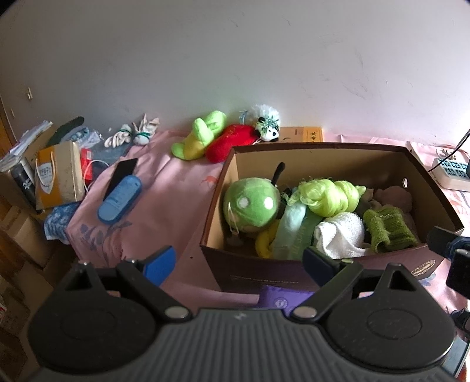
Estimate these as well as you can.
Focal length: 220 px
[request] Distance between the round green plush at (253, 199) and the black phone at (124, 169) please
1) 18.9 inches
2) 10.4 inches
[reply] 1
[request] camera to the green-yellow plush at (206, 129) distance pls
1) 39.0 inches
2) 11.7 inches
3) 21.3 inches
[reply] 3
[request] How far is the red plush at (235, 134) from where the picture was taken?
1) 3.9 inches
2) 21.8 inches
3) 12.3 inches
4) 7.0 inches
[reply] 2
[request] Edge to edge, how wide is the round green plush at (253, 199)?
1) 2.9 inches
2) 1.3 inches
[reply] 1
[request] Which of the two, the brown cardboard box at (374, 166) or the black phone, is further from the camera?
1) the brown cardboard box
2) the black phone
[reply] 2
